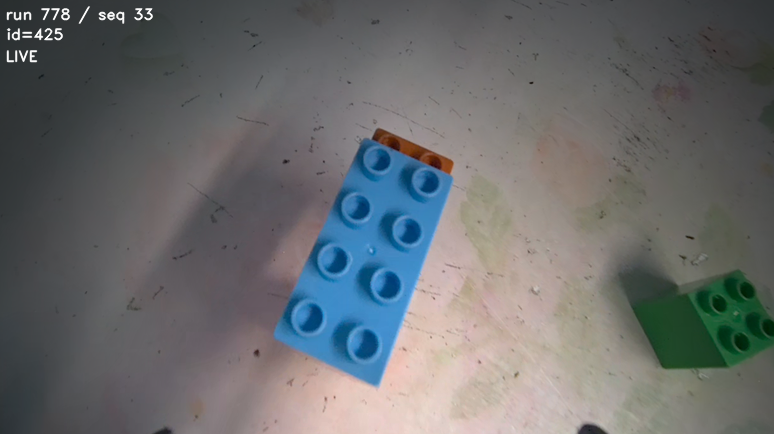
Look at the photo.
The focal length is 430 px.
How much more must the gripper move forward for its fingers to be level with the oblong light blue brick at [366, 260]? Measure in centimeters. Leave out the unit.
3.7
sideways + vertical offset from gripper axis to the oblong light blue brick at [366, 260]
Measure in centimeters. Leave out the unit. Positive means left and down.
[0.3, -1.7]
